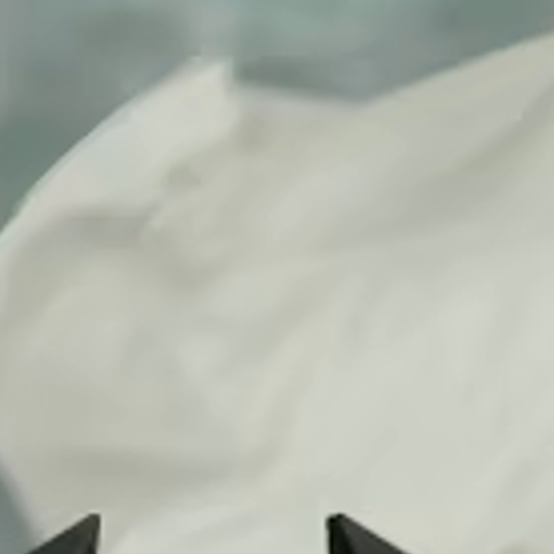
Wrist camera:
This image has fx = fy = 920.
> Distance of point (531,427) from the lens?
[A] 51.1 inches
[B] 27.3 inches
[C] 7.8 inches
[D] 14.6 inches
D
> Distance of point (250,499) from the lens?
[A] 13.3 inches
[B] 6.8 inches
A
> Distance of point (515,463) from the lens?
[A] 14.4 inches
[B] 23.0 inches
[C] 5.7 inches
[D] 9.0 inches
A
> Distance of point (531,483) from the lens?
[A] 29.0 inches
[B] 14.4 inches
B
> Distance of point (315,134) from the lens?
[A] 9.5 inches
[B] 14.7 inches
B
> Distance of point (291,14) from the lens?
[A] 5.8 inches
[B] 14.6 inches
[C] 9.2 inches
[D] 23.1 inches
B
